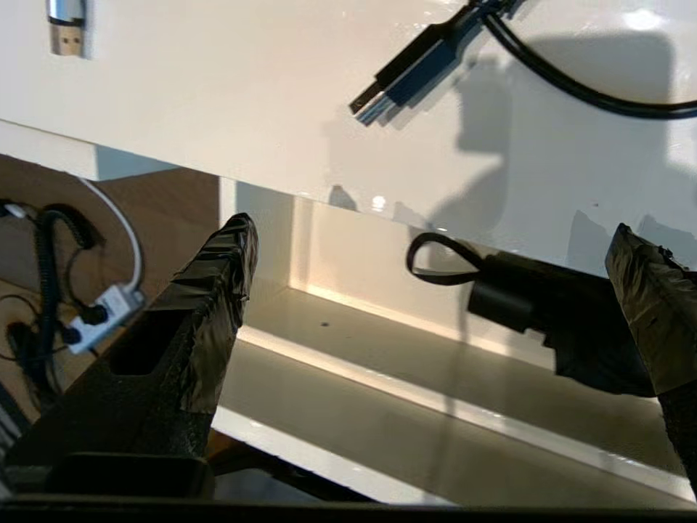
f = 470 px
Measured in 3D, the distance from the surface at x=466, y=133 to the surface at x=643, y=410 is 204 millimetres.
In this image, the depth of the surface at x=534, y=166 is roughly 152 millimetres.
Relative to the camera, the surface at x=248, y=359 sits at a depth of 294 millimetres.
